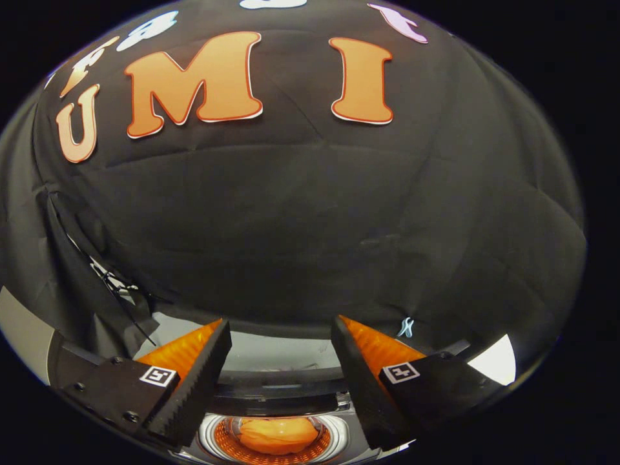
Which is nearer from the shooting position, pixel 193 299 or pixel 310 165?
pixel 310 165

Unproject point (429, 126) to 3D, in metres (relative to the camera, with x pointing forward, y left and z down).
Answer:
(0.470, -0.382, -0.368)

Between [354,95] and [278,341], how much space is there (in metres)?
1.24

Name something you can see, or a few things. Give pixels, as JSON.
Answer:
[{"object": "orange garment", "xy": [277, 434]}, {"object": "washing machine", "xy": [276, 393]}]

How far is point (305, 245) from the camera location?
2.216 ft

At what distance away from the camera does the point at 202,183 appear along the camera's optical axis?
1.645 ft

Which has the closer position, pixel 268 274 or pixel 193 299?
pixel 268 274

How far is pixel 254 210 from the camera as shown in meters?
0.58

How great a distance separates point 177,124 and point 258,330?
3.626ft

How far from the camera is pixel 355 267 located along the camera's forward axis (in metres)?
0.76

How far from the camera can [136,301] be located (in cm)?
87.4

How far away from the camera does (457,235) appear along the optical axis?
0.68 meters

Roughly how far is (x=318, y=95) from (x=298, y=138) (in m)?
0.15

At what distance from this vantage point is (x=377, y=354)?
0.09m

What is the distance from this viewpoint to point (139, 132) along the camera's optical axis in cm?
35.1

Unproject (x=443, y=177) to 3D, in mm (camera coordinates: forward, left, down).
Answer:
(571, -459, -209)

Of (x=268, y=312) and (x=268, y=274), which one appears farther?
(x=268, y=312)

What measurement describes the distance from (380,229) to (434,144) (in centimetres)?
38.3
